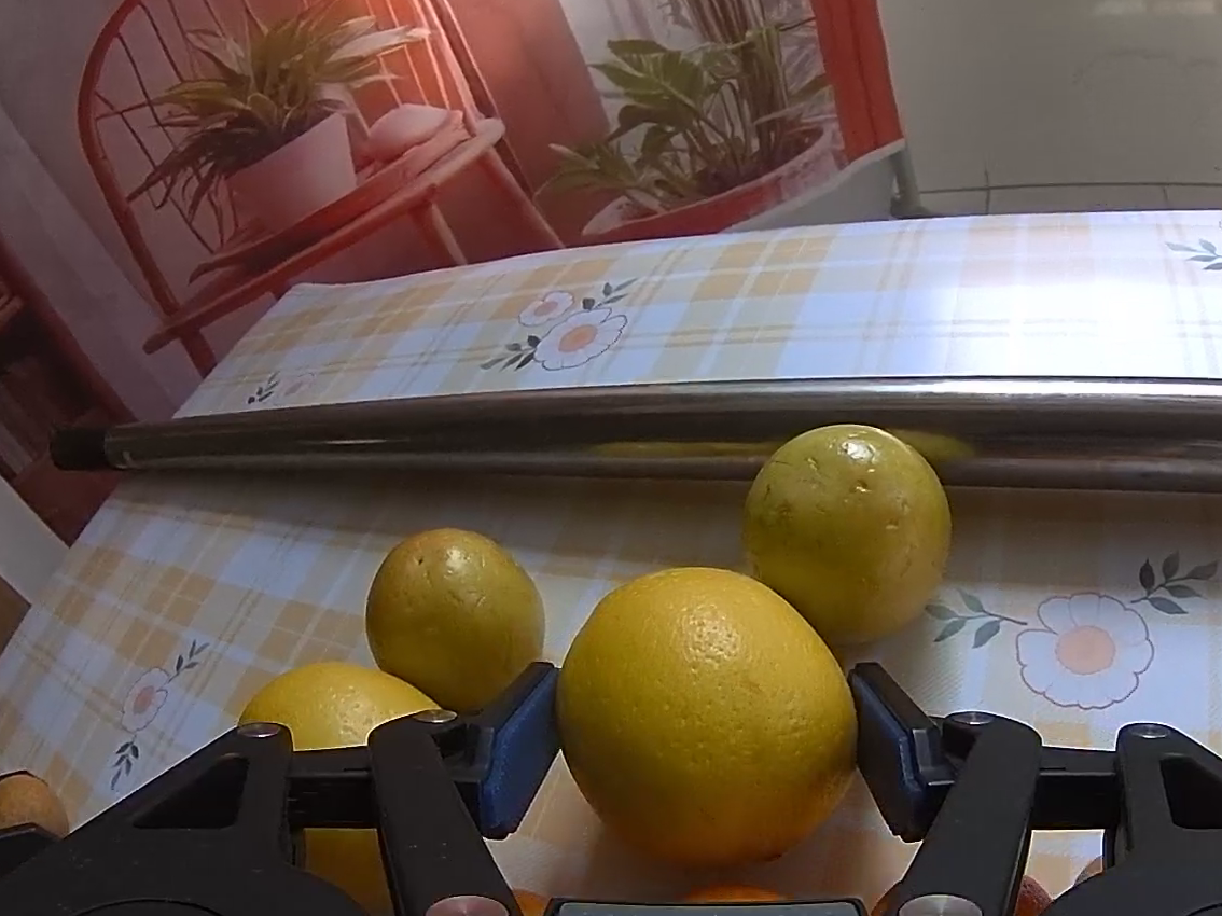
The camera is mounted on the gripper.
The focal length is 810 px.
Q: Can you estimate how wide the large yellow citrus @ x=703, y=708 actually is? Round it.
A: 4 cm
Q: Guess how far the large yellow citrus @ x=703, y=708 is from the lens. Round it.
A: 11 cm
